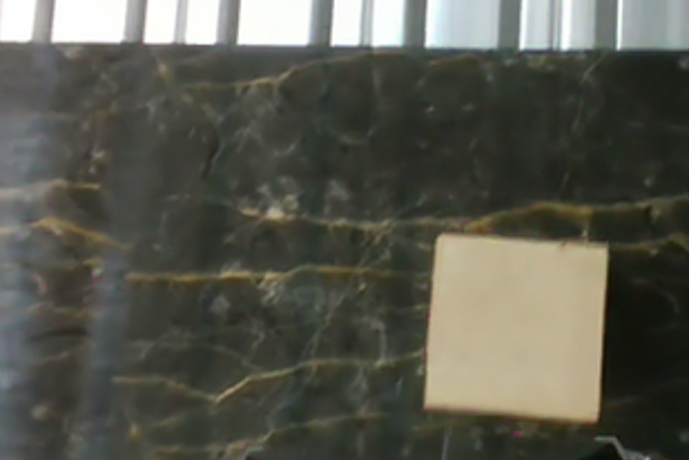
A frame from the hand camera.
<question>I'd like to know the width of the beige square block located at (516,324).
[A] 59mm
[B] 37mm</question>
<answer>[A] 59mm</answer>
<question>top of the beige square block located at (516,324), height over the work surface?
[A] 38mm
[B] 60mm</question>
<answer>[B] 60mm</answer>
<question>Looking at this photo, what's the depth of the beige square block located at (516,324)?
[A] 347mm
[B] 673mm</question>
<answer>[A] 347mm</answer>
